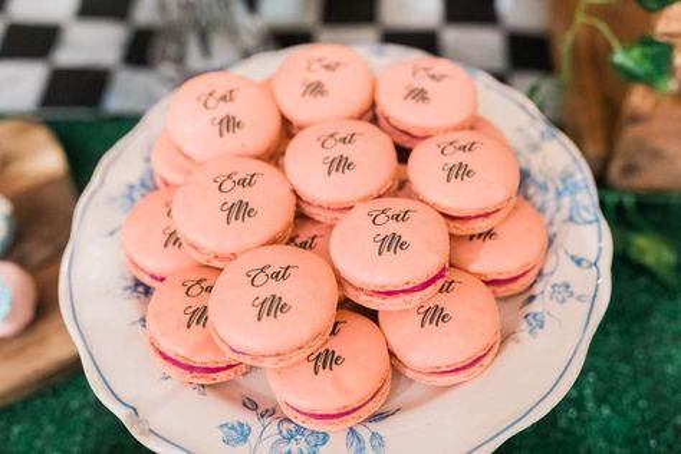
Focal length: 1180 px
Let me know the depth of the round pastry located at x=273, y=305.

~42.6 cm

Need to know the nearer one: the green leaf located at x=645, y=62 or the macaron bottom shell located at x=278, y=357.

The macaron bottom shell

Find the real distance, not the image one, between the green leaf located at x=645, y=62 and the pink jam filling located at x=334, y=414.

~21.3 cm

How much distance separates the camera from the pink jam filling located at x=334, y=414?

~42.5 cm

